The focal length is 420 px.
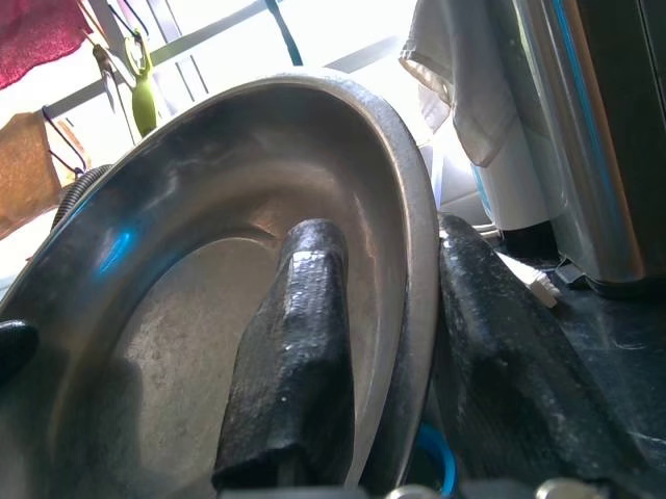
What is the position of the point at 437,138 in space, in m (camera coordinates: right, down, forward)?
(0.123, -0.122, 0.481)

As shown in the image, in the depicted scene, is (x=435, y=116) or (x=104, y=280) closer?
(x=104, y=280)

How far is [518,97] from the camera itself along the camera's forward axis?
313 millimetres

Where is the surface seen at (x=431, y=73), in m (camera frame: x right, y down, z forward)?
(0.093, -0.159, 0.387)

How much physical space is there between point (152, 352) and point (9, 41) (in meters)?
0.564

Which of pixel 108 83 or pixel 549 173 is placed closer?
pixel 549 173

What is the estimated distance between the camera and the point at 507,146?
344mm

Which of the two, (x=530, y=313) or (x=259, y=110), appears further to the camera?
(x=259, y=110)

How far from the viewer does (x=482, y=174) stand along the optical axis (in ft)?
1.215

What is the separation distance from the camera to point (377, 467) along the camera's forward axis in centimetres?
6.4

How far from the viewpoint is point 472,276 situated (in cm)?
6.8

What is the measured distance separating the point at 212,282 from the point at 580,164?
23.5cm

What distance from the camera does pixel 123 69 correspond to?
0.496m

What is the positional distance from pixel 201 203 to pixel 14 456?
0.409 ft

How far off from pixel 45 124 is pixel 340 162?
0.575 metres

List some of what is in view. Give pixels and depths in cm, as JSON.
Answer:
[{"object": "bowl", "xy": [157, 292], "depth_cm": 20.1}]

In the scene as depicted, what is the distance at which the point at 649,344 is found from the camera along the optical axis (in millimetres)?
226

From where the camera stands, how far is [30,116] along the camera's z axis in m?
0.549
